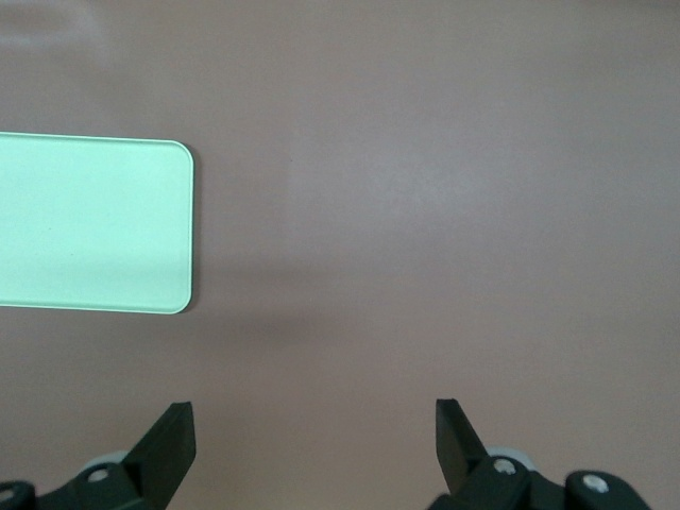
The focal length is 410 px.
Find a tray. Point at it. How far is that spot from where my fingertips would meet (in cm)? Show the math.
Where the fingertips would meet: pixel (315, 406), depth: about 16.4 cm
Tray: pixel (96, 209), depth: about 63.0 cm
Forward = object depth - fingertip depth = 63.0 - 16.4 = 46.6 cm
Right of the fingertips: about -36.9 cm
Down from the fingertips: about -13.2 cm
Straight-line distance = sqrt(forward^2 + right^2 + down^2) = sqrt(46.6^2 + (-36.9)^2 + (-13.2)^2) = 60.9 cm
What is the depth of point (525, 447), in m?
0.667
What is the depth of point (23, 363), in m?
0.655
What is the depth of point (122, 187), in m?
0.627
